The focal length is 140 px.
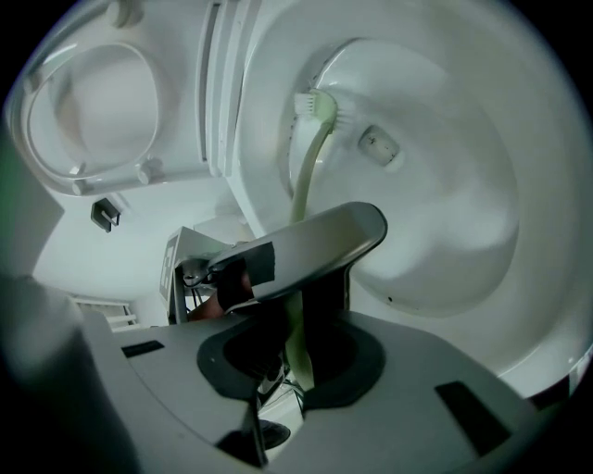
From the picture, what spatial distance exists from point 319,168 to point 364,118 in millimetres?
146

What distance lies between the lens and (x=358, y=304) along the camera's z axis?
0.574 feet

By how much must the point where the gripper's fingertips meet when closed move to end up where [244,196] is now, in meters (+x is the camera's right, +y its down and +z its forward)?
(-0.094, -0.128, 0.144)

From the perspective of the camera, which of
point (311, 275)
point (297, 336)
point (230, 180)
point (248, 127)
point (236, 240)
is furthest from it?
point (236, 240)

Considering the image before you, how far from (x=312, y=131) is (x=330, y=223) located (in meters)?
0.279

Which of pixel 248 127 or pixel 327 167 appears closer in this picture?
pixel 248 127

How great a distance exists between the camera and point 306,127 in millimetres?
247

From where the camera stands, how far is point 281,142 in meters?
0.254

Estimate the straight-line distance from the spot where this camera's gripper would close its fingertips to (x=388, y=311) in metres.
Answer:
0.146

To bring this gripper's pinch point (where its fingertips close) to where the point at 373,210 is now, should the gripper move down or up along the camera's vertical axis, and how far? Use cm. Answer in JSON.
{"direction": "up", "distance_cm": 6.7}

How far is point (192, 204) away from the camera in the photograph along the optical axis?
85.1cm

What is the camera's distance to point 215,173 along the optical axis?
0.993 ft

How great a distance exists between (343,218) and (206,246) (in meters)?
0.120

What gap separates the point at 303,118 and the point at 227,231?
0.889m

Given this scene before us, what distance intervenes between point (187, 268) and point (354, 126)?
0.370 meters

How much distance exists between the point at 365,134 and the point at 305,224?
362 mm

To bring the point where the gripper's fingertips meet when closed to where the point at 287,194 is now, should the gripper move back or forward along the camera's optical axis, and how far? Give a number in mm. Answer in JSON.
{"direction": "forward", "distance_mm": 166}

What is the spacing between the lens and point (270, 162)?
0.262 meters

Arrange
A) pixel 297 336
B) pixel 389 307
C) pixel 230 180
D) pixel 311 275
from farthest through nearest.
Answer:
1. pixel 230 180
2. pixel 389 307
3. pixel 297 336
4. pixel 311 275

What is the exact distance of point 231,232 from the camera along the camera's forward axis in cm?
94.4

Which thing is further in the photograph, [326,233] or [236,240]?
[236,240]

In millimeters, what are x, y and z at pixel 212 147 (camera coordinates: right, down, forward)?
(-178, -187, 238)

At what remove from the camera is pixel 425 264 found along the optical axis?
0.175 metres

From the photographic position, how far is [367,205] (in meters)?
0.070

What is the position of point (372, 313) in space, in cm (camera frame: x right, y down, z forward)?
(10.2, 10.5, 16.3)

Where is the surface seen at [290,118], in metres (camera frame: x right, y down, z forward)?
(-0.014, -0.232, 0.227)

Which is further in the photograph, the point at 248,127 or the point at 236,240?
the point at 236,240
